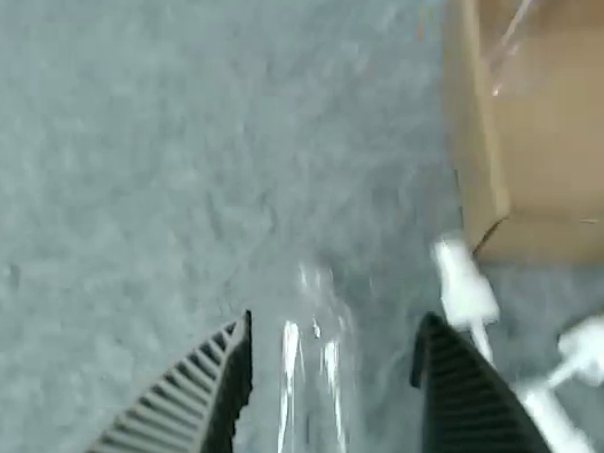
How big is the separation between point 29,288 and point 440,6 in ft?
0.86

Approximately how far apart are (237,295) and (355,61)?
143 millimetres

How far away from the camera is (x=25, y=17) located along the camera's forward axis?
32.8cm

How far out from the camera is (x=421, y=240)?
0.24 m

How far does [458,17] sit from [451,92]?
0.03m

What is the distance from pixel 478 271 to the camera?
0.733 ft

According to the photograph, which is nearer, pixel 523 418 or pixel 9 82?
pixel 523 418

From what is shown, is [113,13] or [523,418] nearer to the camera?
[523,418]

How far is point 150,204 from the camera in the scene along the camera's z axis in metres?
0.26

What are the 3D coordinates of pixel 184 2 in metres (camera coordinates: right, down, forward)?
(-0.070, -0.134, 0.319)

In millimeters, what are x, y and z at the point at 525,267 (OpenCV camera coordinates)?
(102, 18, 232)

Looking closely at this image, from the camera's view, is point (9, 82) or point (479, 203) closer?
point (479, 203)

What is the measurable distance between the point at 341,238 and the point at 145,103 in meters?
0.14

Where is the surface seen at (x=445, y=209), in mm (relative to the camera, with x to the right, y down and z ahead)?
(69, -8, 247)

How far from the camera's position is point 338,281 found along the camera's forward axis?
0.775 ft

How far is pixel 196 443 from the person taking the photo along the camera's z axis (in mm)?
85

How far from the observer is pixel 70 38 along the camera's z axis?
31.7 centimetres

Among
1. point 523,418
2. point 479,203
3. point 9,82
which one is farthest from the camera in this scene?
point 9,82

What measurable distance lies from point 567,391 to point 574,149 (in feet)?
0.39

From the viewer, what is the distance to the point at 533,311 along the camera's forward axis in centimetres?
22.5

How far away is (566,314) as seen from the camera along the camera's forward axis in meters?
0.22

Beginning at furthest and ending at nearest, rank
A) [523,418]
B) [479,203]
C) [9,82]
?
[9,82] > [479,203] > [523,418]

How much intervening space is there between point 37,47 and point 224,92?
12.3 centimetres
